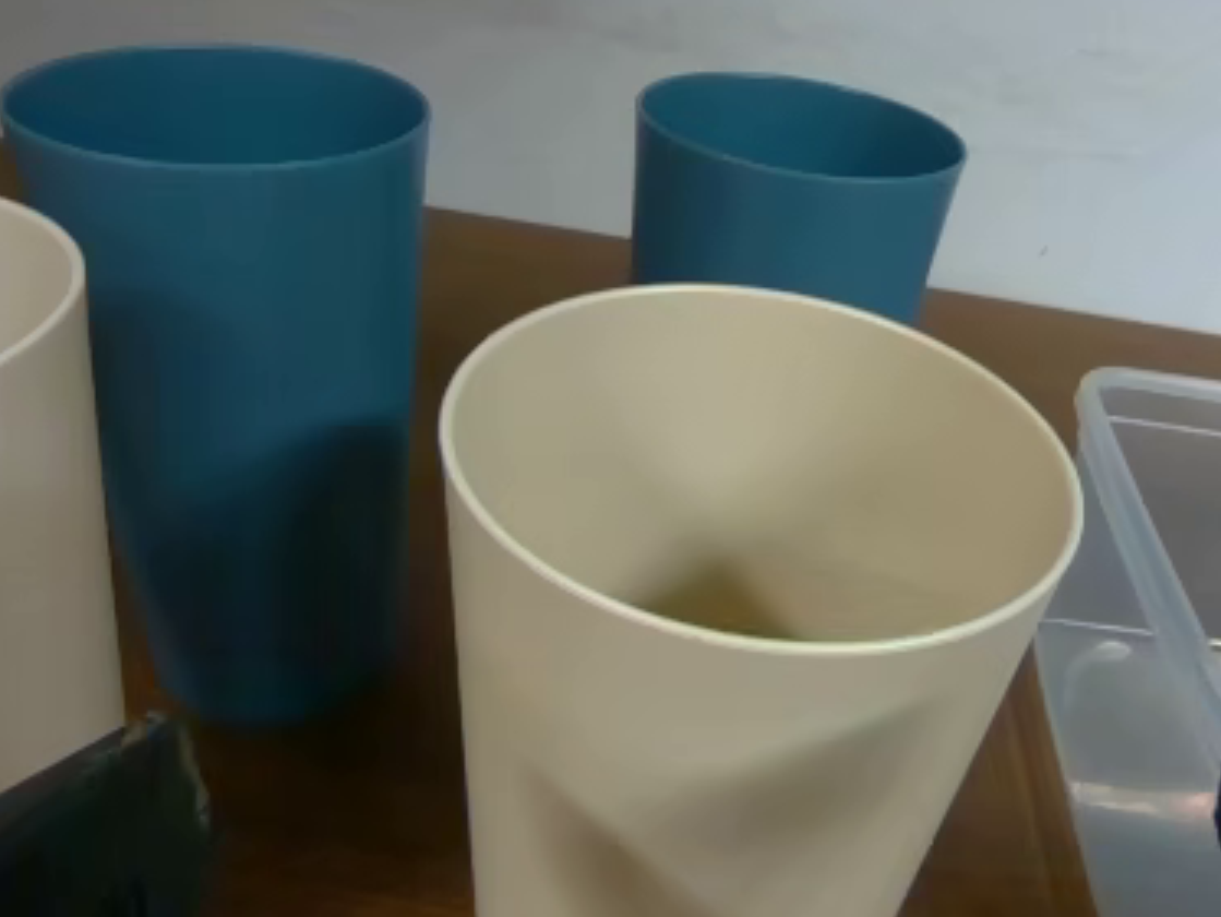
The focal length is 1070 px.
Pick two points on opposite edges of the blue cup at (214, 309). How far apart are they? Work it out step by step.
True size ≈ 18.0 cm
Opposite edges: (214, 47), (214, 718)
Apparent size = 718 - 47 = 671 px
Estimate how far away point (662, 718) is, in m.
0.13
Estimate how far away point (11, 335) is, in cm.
18.3
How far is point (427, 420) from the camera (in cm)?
42.9
